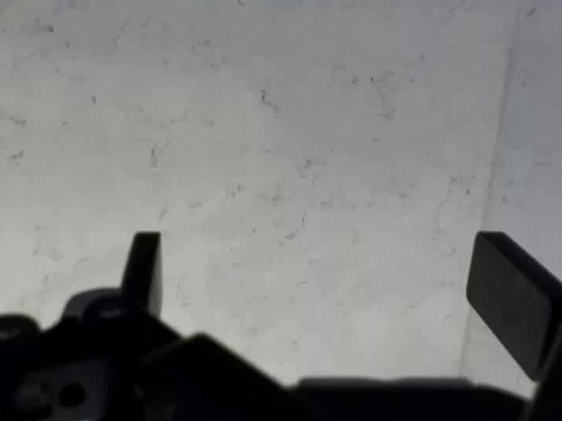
how far away is the spot at x=458, y=208 from the camera in this shot
Measure in centimeters.

It's roughly 41.1 centimeters from the lens.

What's the camera depth reading for the spot at x=535, y=35 (centimeters)?

About 37.2 centimeters.

Please report the distance between the lens and the spot at x=350, y=198. Measure in centimeters.

About 37.5 centimeters from the camera.

What's the distance to the spot at x=103, y=39 from the camera position (centimeters)?

I'd estimate 28.3 centimeters.

